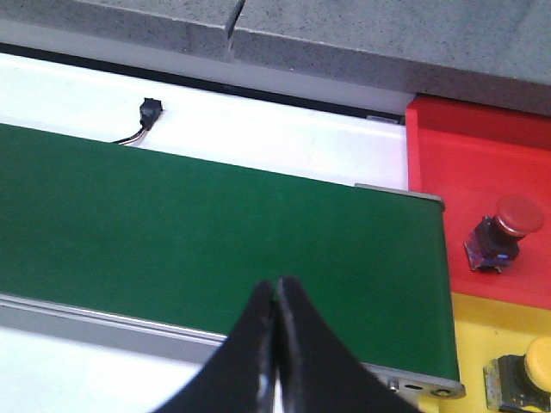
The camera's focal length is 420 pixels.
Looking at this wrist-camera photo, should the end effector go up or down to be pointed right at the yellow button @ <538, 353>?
Down

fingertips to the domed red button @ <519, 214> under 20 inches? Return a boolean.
True

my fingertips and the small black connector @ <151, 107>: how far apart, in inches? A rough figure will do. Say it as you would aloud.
Seventeen inches

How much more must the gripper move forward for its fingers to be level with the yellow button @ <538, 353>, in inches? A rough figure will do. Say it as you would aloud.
Five inches

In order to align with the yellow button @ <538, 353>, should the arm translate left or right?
Right

